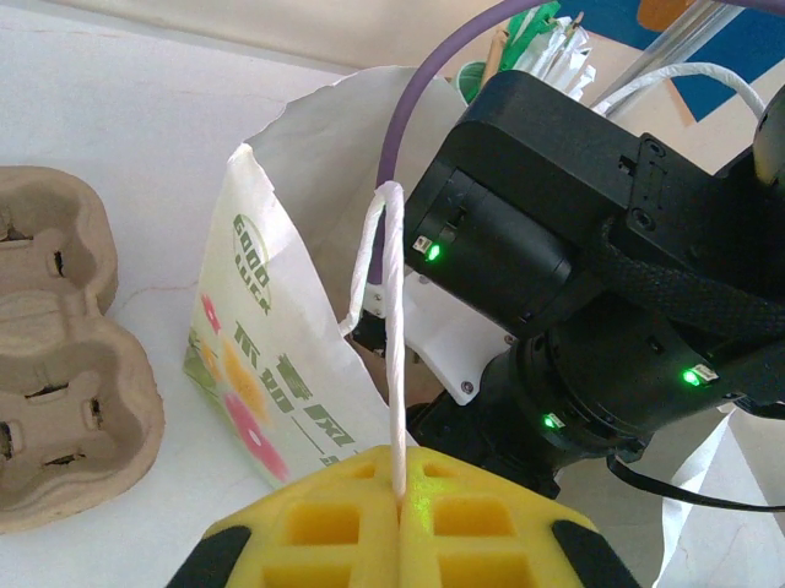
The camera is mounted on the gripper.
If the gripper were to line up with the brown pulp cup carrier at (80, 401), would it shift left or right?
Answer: Left, I think.
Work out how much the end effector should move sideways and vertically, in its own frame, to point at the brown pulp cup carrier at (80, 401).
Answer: Move the gripper 197 mm left and 117 mm down.
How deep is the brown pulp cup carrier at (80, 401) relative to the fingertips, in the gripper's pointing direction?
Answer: 167 mm from the fingertips.
